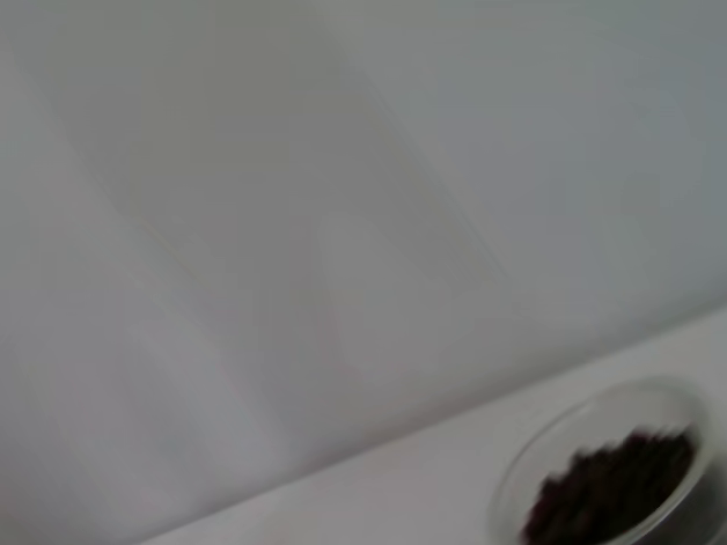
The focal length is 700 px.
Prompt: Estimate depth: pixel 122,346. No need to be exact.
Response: roughly 67 cm

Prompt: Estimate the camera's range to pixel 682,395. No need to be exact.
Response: roughly 26 cm

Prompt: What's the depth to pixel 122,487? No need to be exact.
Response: roughly 79 cm

